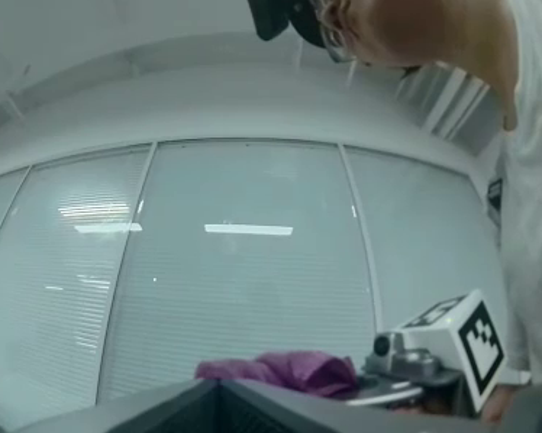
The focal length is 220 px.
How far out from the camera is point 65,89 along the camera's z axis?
165.1 centimetres

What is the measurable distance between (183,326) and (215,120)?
1.29 metres

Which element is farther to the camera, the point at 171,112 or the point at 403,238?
the point at 171,112

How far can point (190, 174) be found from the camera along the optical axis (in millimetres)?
1162

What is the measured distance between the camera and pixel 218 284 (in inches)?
32.98

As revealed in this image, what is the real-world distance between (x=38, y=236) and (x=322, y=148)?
5.897 ft

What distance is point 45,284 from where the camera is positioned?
2.219 ft

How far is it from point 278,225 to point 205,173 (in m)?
0.50

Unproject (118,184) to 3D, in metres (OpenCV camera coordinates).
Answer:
(-0.857, -0.231, 1.083)

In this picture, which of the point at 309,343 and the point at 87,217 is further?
the point at 87,217

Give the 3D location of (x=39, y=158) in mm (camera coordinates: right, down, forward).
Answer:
(-1753, -616, 1162)

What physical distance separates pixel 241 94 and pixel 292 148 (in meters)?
0.67

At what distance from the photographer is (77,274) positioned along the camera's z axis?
0.74m

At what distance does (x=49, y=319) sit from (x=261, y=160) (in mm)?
1398

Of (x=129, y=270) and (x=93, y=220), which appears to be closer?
(x=129, y=270)

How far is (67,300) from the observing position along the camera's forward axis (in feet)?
2.17

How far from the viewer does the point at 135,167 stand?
1.17 metres

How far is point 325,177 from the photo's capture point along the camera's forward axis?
1263mm

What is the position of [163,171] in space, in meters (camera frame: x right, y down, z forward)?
(-0.592, -0.281, 1.160)

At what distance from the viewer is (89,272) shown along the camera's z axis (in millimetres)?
760

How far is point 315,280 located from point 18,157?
2564 mm
